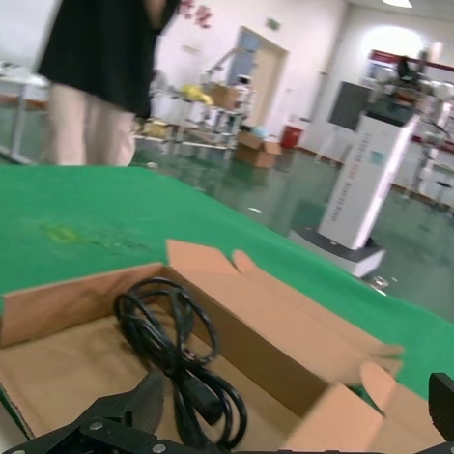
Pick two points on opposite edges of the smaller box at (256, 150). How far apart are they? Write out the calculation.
Actual size ≈ 61.7 cm
Edges: (237, 144), (276, 158)
Size in the image = √((276 - 237)² + (158 - 144)²) = 41 px
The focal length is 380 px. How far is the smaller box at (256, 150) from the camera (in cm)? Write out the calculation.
Depth = focal length × actual size / size in the image = 380 × 61.7 / 41 = 571.9 cm
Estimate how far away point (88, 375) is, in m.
0.331
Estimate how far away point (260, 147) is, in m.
5.537
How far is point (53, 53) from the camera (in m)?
1.380
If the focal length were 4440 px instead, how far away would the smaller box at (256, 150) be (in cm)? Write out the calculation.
Depth = focal length × actual size / size in the image = 4440 × 61.7 / 41 = 6681.7 cm
